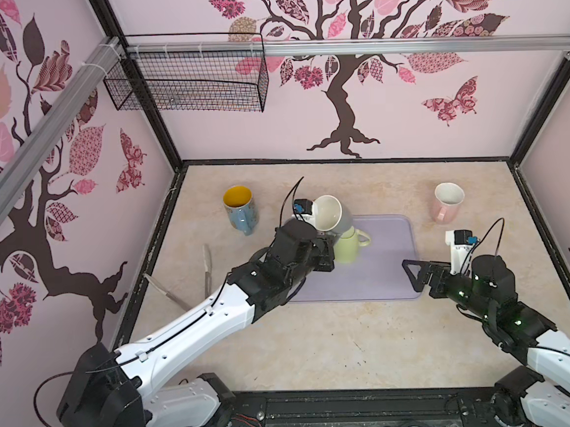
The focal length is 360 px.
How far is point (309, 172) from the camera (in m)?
1.22
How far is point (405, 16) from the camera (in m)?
0.91
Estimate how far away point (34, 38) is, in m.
0.68
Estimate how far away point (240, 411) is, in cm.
75.7
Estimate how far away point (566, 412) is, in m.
0.58
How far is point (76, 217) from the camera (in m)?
0.80
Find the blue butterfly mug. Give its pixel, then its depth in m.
(241, 210), 0.984 m
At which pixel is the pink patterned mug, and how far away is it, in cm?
(445, 206), 98.7 cm
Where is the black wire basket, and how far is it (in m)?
(194, 72), 0.964 m
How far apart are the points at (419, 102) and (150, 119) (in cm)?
83.0
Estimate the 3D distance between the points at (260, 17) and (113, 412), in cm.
85.5
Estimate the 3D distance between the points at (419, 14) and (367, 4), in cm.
13.5
